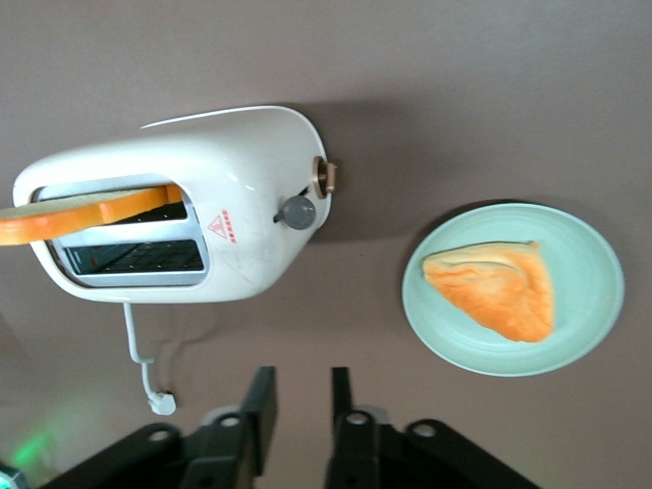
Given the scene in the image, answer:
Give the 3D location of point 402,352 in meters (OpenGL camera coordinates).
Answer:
(0.087, -0.130, -0.473)

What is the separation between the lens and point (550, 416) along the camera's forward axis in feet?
1.507

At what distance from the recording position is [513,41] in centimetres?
31.6

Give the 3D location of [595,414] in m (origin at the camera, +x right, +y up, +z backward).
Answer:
(0.302, -0.193, -0.443)

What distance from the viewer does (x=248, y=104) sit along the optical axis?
392 millimetres

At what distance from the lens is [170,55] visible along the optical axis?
39.0 centimetres

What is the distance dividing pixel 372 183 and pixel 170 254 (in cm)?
20.1

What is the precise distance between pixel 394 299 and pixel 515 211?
158 mm

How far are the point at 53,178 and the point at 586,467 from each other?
2.081 feet

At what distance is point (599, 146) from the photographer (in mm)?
332

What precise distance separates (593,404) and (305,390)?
0.347 m

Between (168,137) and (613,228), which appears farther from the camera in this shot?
(613,228)

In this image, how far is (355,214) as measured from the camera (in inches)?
16.30

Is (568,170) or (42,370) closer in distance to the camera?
(568,170)

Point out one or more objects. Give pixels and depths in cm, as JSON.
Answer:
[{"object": "toaster button", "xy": [297, 212], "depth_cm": 27.0}]

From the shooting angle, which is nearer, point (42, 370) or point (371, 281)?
point (371, 281)

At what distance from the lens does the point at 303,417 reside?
0.562 metres

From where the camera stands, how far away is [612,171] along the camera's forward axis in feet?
1.109
